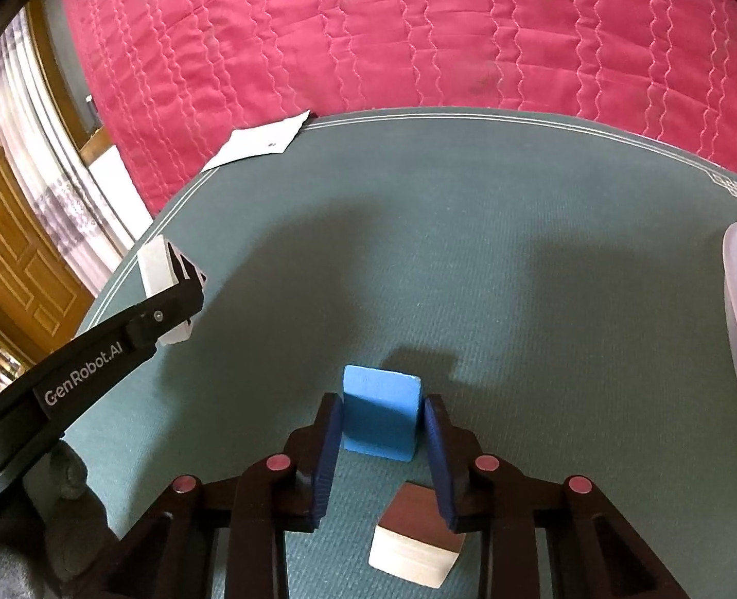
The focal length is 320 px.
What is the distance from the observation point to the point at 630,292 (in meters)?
0.13

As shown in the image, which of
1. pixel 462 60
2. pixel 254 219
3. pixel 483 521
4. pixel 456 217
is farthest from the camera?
pixel 462 60

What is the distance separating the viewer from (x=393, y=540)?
0.08 metres

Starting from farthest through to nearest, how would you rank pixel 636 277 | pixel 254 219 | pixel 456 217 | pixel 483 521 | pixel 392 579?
pixel 254 219 → pixel 456 217 → pixel 636 277 → pixel 392 579 → pixel 483 521

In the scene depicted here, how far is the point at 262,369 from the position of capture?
15.8 centimetres

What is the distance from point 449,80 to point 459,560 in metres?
0.43

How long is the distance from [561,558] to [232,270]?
238 millimetres

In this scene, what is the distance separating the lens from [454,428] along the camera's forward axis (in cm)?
9.1

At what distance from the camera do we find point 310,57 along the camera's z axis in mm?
323

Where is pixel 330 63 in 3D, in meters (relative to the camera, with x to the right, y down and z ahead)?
(-0.051, -0.306, 0.324)

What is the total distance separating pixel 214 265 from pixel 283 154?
0.18m

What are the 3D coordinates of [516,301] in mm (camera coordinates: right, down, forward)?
(74, 0, 148)

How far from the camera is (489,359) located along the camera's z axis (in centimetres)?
13.3

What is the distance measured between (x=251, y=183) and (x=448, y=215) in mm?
214

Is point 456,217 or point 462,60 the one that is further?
point 462,60

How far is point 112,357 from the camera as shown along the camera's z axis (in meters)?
0.07

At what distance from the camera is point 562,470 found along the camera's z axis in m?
0.09

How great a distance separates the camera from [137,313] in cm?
8.5

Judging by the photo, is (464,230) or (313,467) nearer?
(313,467)

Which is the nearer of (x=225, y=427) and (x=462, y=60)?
(x=225, y=427)

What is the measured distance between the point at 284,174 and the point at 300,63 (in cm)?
19.6

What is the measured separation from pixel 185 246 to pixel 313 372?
8.04 inches

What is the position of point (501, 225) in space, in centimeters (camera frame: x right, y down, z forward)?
(8.3, -4.7, 18.3)
